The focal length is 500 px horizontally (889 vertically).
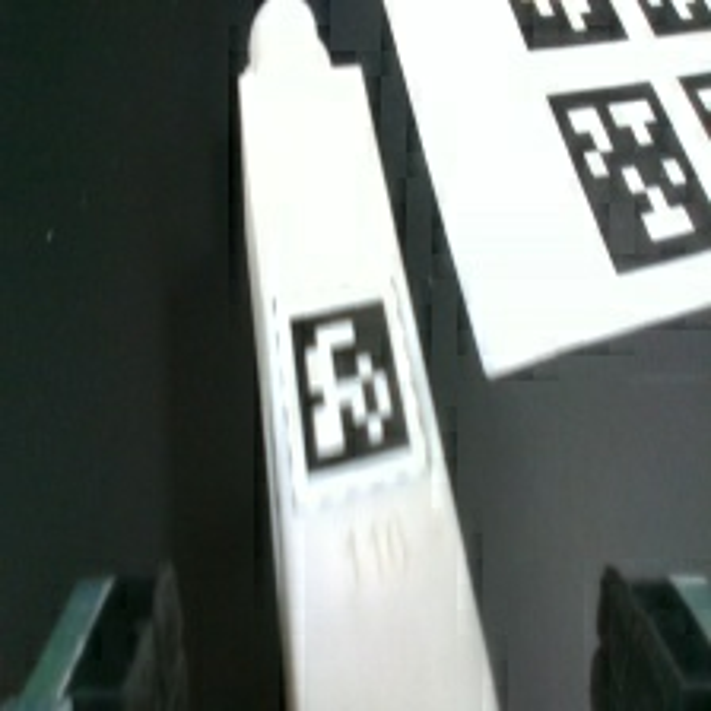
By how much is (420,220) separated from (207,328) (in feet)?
0.22

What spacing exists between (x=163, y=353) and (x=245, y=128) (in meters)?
0.04

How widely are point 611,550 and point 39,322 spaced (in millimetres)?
148

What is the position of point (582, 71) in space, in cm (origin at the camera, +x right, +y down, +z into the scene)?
(8.5, -6.0, 19.4)

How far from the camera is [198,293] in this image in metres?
0.14

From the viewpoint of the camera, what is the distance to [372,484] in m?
0.09

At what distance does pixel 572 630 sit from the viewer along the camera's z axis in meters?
0.12

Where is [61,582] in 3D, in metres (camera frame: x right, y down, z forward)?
(-0.064, 0.028, 0.107)

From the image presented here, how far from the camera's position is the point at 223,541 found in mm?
115

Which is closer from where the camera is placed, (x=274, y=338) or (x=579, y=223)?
(x=274, y=338)

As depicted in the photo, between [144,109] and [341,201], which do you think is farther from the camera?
[144,109]

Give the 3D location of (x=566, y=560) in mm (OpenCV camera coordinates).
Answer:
(50, 29, 123)

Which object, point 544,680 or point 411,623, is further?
point 544,680

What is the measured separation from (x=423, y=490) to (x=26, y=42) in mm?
157

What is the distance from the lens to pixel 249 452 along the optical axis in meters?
0.12

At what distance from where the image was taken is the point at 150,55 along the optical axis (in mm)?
167

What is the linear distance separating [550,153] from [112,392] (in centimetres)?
14.4

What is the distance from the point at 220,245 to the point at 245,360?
2.4 centimetres

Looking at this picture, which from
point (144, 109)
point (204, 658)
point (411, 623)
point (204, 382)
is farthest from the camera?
point (144, 109)

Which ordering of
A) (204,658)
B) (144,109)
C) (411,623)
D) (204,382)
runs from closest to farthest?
(411,623) → (204,658) → (204,382) → (144,109)

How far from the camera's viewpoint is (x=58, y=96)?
155 mm

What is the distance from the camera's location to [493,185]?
0.17m

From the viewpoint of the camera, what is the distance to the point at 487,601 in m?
0.12
